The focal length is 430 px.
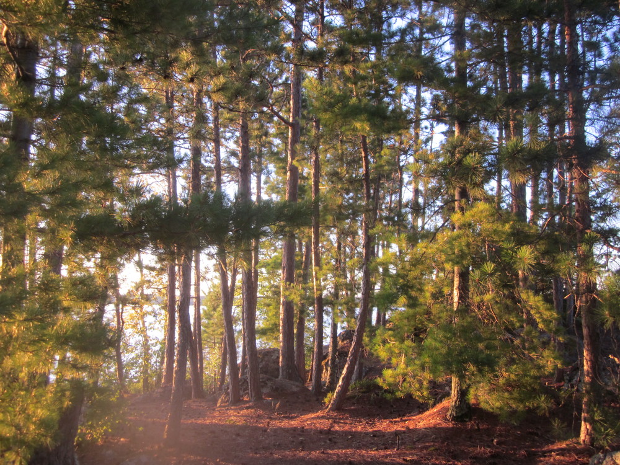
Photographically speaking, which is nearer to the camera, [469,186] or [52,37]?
[52,37]

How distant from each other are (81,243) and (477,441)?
637 centimetres

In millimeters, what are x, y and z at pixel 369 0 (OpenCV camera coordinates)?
(1257, -4929, 9023)

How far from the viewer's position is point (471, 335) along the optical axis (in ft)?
20.0

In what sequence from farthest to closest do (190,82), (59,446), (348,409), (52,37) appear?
(348,409), (190,82), (59,446), (52,37)

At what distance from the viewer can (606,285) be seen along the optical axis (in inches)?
194

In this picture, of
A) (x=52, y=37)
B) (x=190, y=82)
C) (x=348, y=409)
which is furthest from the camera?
(x=348, y=409)

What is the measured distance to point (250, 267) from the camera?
6680 mm

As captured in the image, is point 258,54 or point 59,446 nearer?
point 59,446

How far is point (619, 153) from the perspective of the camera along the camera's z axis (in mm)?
5934

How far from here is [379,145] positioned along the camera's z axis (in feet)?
41.4

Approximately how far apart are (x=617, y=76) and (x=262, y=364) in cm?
1225

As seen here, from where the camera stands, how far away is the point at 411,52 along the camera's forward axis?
8.03 metres

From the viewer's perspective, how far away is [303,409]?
1049 centimetres

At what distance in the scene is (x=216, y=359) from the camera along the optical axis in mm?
28891

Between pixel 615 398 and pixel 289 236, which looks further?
pixel 615 398

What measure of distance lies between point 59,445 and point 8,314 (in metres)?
3.13

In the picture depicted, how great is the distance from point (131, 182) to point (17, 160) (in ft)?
9.36

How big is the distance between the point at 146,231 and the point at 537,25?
7027 mm

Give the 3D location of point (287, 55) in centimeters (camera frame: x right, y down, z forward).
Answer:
(-49, -380, 912)

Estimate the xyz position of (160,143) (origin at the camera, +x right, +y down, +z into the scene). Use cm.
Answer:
(-225, -134, 639)

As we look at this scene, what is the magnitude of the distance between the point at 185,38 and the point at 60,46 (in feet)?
5.22

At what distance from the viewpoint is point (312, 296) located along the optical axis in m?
11.9
